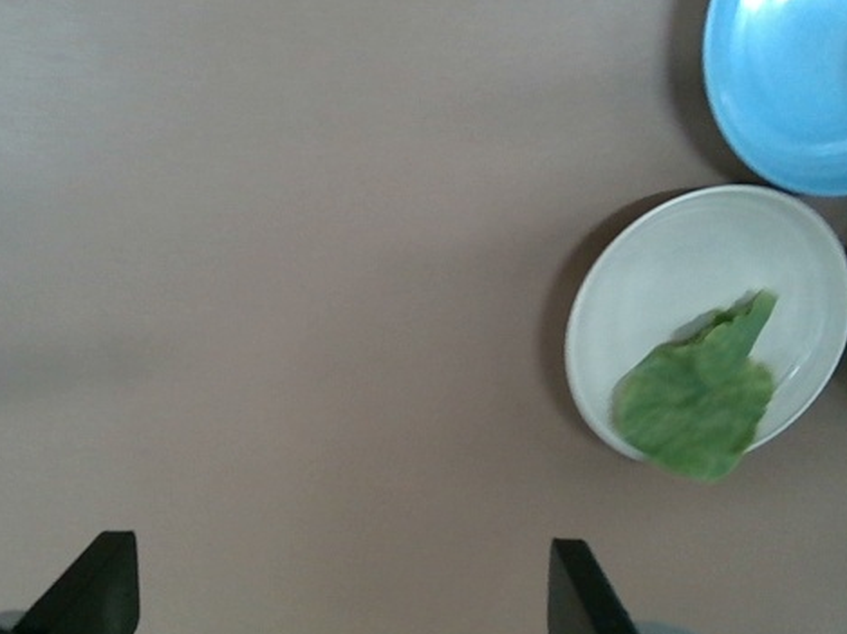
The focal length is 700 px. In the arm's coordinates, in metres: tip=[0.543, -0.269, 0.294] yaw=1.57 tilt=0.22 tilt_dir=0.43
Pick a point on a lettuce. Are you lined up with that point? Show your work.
Lettuce: pixel (699, 398)
Spot straight below the gripper: (328, 272)
Gap right in the picture: about 0.256 m
Gap up in the picture: about -0.099 m
Picture right, in the arm's axes = (cos(yaw), sin(yaw)) = (cos(1.57), sin(1.57)) = (0.001, 1.000)
Picture up, in the arm's axes = (-sin(yaw), cos(yaw)) = (-1.000, 0.001)
Move = gap right * picture right + gap up * picture up = 0.256 * (0.001, 1.000) + (-0.099) * (-1.000, 0.001) = (0.099, 0.256) m
Goal = tip + move = (0.543, -0.269) + (0.099, 0.256) = (0.642, -0.013) m
Distance to move = sqrt(0.099^2 + 0.256^2) = 0.274 m
Lined up (within 0.02 m)? 0.274 >= 0.02, so no
